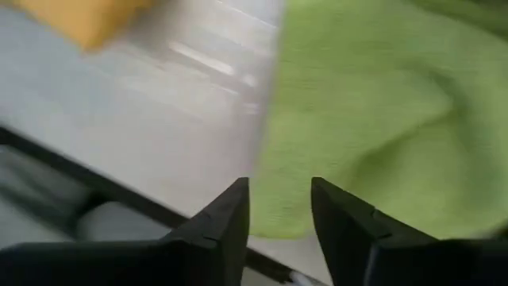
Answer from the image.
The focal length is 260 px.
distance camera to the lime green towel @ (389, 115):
16.1 cm.
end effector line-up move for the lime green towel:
7.2 cm to the right, 1.6 cm up.
